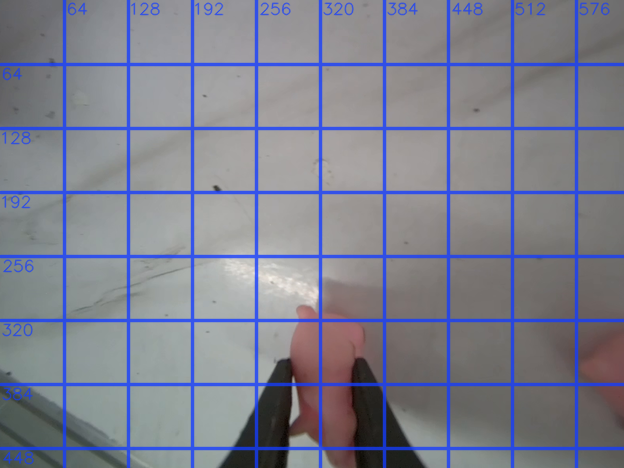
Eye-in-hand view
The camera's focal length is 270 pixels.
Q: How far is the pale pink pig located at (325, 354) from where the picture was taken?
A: 88 millimeters
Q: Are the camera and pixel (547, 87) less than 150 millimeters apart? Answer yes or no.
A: Yes
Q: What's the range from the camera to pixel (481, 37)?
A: 84 millimeters
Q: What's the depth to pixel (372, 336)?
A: 111 millimeters
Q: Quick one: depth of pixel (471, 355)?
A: 100 millimeters
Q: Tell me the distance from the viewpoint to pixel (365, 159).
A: 101 millimeters
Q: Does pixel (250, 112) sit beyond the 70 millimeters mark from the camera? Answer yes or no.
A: Yes
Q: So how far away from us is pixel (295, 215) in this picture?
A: 113 millimeters
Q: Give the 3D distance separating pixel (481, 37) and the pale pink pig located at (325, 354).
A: 112 millimeters
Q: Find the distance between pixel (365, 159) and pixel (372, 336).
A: 68 millimeters
